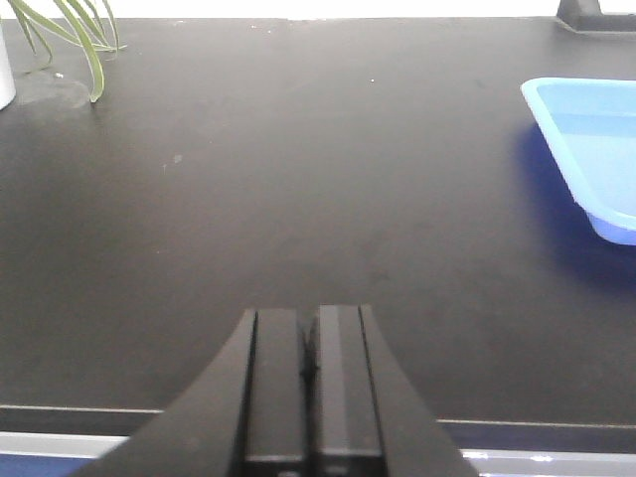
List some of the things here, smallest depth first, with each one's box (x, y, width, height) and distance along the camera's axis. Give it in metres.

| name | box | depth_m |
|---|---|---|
| black plastic object | [73, 310, 182, 167] | 0.072 |
| black plastic object | [314, 306, 72, 171] | 0.076 |
| black plastic object | [244, 310, 63, 167] | 0.079 |
| blue plastic tray | [521, 78, 115, 167] | 0.473 |
| black plastic object | [557, 0, 79, 32] | 0.719 |

